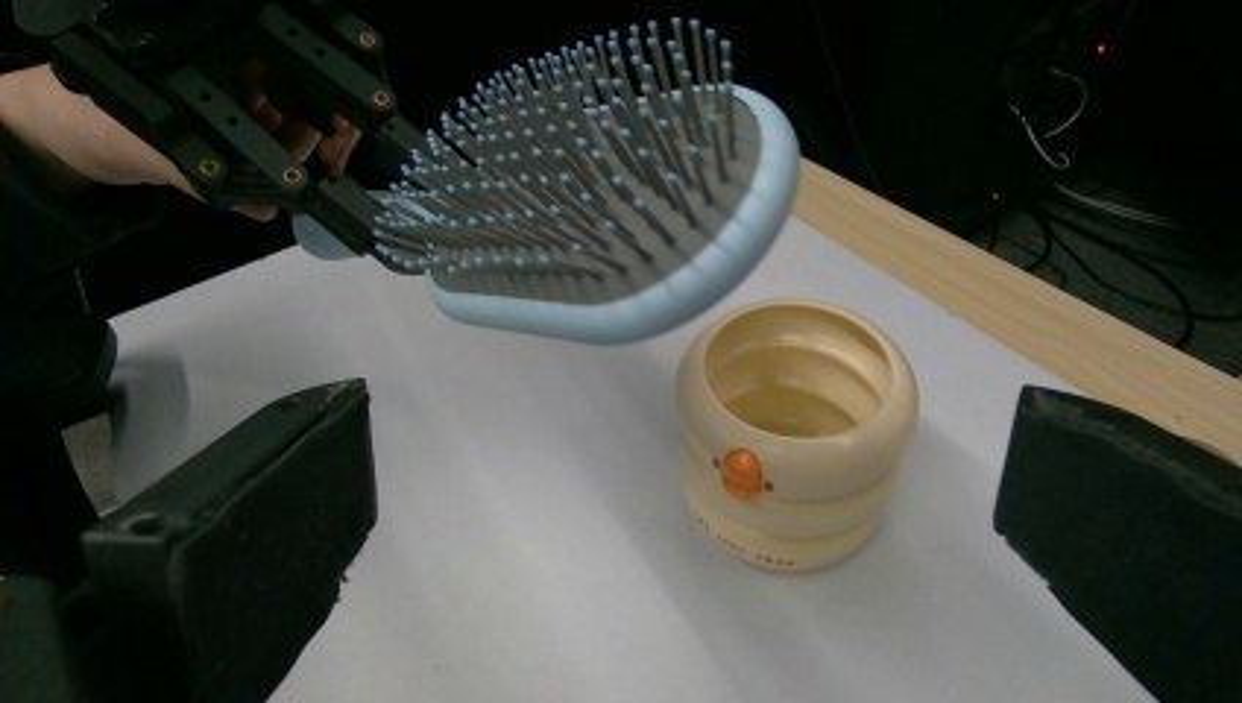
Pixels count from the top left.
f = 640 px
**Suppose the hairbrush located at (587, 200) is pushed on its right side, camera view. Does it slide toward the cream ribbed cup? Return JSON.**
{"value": "no"}

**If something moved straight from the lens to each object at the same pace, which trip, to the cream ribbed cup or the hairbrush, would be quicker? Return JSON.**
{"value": "the hairbrush"}

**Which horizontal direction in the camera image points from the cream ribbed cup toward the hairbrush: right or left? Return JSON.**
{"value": "left"}

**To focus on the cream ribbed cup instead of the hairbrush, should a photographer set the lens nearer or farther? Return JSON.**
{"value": "farther"}

